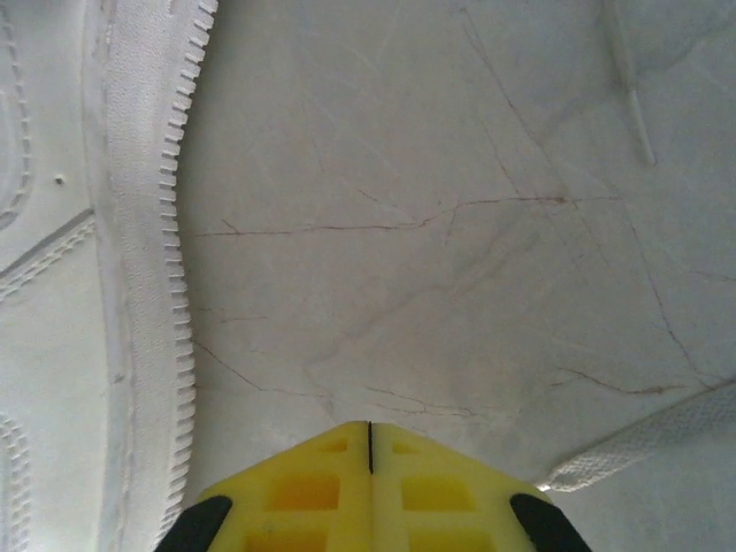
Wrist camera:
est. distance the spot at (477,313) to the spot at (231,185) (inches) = 3.4
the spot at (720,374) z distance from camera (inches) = 4.3
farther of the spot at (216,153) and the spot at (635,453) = spot at (216,153)
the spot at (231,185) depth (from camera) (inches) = 5.7
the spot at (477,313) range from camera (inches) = 4.9
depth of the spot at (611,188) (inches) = 4.5
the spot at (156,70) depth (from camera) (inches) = 4.8
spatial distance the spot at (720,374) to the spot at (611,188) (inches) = 2.1
